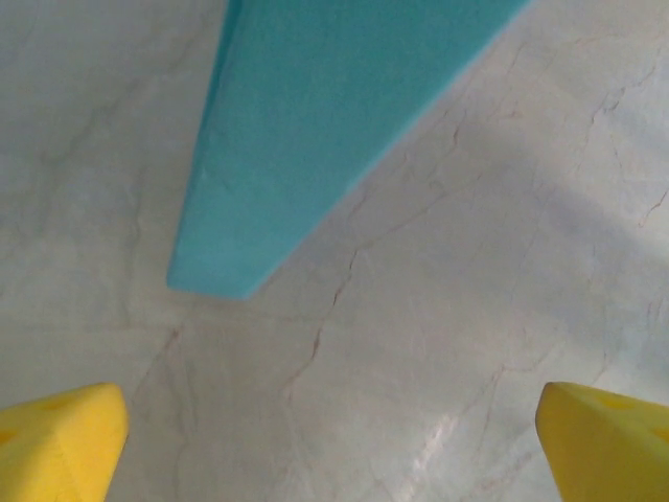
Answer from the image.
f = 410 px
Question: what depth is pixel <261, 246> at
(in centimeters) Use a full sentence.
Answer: The photo places pixel <261, 246> at a depth of 11.0cm.

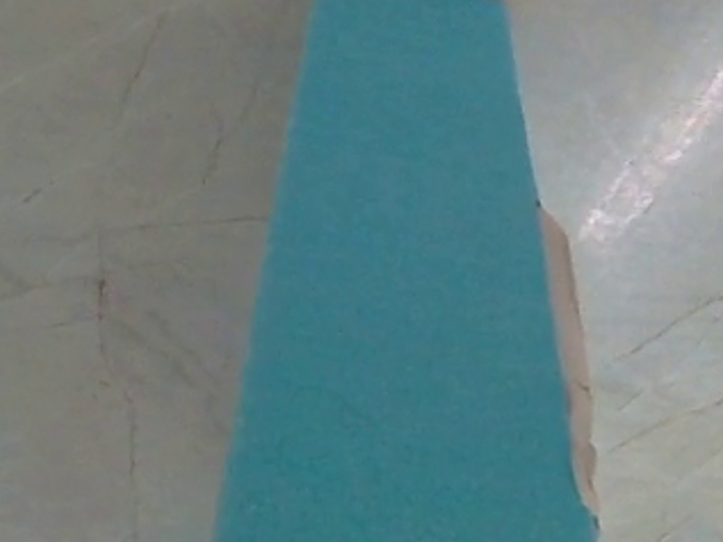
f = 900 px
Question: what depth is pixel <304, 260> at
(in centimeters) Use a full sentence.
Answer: The photo places pixel <304, 260> at a depth of 8.5cm.

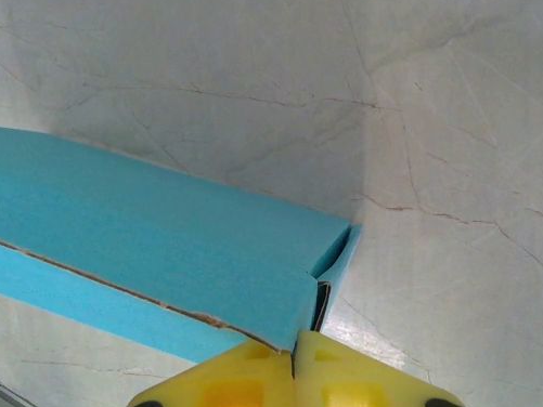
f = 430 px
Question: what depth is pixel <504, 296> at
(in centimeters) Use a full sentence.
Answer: The photo places pixel <504, 296> at a depth of 20.8cm.

